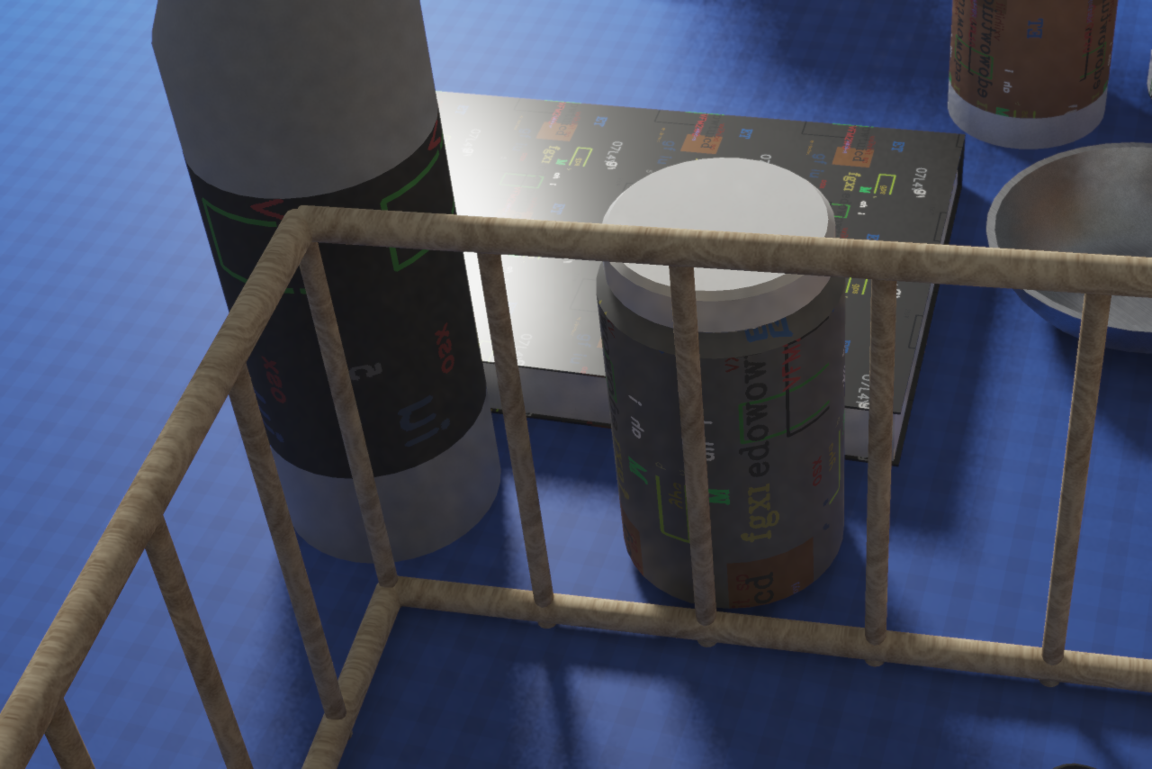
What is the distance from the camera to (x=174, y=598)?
422 millimetres

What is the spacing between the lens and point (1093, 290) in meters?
0.432

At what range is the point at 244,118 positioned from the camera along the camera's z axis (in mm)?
482

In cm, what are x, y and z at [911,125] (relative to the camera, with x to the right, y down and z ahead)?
(14.2, -11.0, 75.8)

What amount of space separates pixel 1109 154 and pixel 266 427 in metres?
0.335

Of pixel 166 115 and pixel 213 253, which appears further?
pixel 166 115

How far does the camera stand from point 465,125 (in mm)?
745

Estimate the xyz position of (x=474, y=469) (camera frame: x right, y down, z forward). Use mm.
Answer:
(-34, 28, 595)

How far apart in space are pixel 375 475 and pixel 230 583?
0.226ft

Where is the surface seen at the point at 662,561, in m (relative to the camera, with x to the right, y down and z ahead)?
(0.027, 0.055, 0.558)

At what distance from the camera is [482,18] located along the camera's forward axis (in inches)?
33.84

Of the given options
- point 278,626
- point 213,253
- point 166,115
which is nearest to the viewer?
point 213,253

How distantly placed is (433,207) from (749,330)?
0.103 meters

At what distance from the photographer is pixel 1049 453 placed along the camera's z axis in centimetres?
60.6

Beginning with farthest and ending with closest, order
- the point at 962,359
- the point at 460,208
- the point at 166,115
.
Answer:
the point at 166,115, the point at 460,208, the point at 962,359

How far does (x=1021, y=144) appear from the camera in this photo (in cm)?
73.7

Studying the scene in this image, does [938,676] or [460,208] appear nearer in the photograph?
[938,676]

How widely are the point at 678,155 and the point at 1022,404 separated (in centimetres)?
17.6

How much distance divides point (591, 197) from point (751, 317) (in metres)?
0.223

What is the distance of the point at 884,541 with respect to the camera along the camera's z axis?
0.509 meters

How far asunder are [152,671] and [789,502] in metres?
0.211

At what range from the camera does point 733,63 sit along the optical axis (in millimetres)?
808
